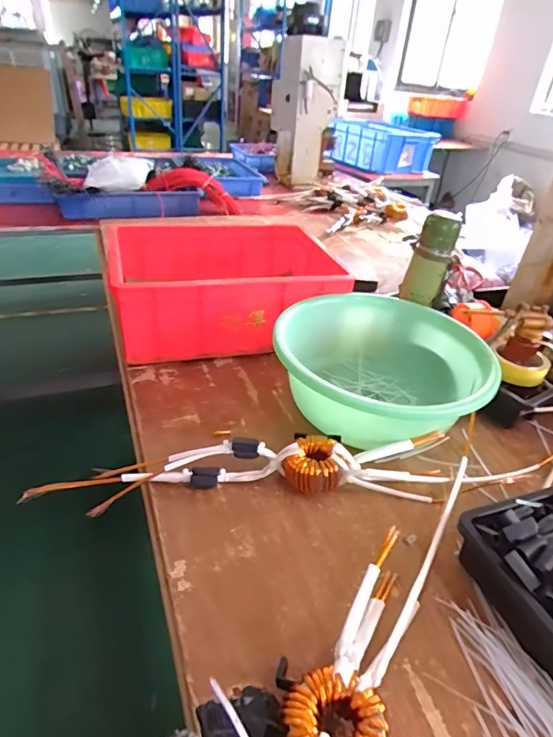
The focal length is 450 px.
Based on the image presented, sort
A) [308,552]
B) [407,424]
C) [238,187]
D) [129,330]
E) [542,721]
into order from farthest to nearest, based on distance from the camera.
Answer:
[238,187]
[129,330]
[407,424]
[308,552]
[542,721]

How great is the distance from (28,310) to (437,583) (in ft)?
7.358

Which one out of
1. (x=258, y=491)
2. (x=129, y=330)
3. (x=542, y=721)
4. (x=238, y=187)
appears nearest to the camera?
(x=542, y=721)

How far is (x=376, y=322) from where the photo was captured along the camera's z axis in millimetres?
757

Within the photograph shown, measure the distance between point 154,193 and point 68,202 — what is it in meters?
0.237

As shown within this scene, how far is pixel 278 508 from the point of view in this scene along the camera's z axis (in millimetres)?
532

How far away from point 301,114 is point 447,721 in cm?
178.0

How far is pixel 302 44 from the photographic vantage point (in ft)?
4.820

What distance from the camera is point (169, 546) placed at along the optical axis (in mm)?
471

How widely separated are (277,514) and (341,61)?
5.366 ft

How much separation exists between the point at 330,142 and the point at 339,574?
5.618 ft

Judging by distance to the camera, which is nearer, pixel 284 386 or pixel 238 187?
pixel 284 386

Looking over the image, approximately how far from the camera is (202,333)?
727mm

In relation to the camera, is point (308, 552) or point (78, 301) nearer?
point (308, 552)

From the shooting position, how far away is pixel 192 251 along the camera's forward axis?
0.928 meters

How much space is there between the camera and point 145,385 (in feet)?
2.283

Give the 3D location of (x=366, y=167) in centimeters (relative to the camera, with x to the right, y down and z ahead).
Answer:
(43.4, -96.8, 217.2)

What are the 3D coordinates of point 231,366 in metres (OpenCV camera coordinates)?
(-0.076, -0.003, 0.760)

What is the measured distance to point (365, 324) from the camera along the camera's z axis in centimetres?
75.8

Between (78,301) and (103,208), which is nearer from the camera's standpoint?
(103,208)

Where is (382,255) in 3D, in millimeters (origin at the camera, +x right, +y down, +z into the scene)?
(280, -299, 1191)

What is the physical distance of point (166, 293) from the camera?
2.188ft

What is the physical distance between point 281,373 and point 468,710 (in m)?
0.490
